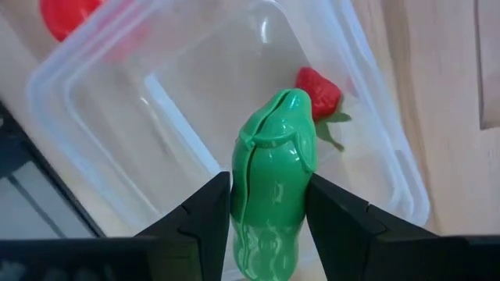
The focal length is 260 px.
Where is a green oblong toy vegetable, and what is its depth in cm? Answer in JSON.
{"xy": [275, 148], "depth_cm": 9.0}
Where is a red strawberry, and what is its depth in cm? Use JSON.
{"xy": [323, 92], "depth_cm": 16.8}
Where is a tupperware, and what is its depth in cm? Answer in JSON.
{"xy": [148, 89], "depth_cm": 21.2}
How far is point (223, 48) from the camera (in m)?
0.19
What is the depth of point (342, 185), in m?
0.23
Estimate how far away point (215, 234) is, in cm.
7.1
